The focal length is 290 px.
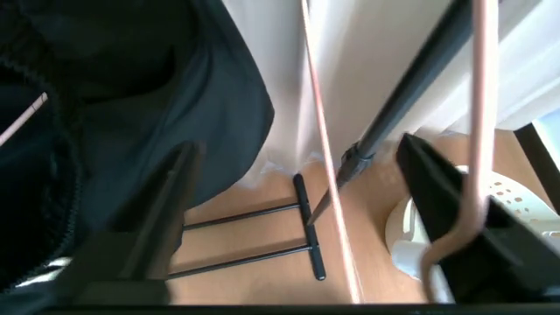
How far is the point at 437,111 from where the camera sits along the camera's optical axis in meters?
0.97

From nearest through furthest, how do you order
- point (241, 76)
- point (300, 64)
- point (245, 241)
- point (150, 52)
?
point (150, 52) < point (241, 76) < point (300, 64) < point (245, 241)

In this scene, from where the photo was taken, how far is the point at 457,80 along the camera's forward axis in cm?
71.9

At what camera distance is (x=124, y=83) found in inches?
10.72

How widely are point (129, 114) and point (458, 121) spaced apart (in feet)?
3.84

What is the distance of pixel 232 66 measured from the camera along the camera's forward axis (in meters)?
0.40

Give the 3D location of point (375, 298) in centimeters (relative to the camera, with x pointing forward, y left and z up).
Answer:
(105.9, -36.2, -52.5)

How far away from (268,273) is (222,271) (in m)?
0.18

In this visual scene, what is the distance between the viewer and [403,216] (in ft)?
2.82

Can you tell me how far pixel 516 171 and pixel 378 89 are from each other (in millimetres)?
884

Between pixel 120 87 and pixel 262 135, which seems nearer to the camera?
pixel 120 87

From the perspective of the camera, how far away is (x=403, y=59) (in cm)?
62.6

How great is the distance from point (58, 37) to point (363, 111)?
75.4cm

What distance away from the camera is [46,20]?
0.21 m

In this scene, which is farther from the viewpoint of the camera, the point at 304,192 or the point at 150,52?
the point at 304,192

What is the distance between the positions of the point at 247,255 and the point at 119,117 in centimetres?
96.2

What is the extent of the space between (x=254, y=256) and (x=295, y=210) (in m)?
0.25

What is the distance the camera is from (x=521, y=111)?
41.15 inches

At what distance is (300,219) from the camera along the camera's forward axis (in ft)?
3.89

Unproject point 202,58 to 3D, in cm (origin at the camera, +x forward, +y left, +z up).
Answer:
(35.7, 9.5, 12.5)

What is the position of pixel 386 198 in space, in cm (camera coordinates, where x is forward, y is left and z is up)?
(120.0, -45.2, -16.9)

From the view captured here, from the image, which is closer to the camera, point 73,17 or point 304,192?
point 73,17

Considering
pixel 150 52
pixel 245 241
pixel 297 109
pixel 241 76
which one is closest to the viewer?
pixel 150 52
